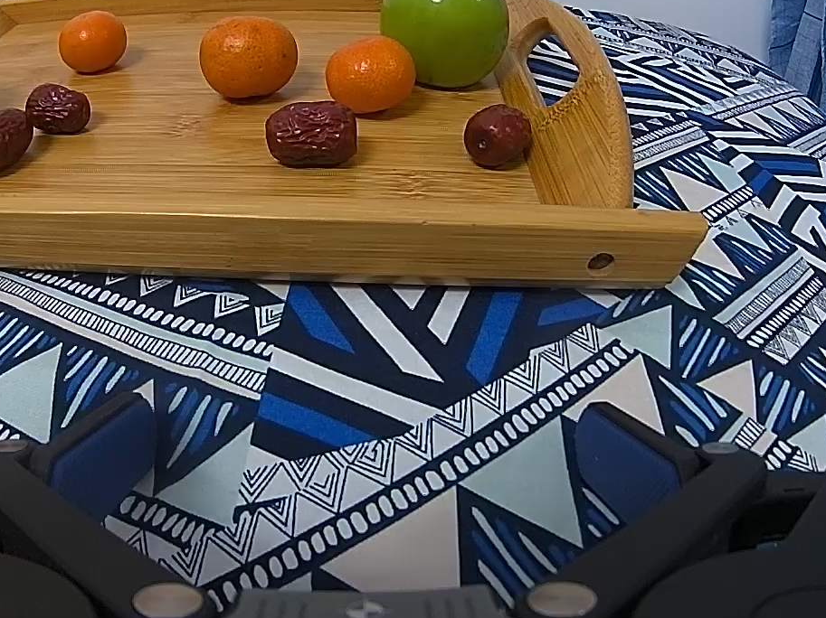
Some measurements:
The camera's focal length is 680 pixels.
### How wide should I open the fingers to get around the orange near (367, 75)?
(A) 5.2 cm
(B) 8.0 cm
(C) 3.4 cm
(C) 3.4 cm

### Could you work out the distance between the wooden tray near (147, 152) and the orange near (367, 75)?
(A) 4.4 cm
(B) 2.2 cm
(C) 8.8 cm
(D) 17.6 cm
(C) 8.8 cm

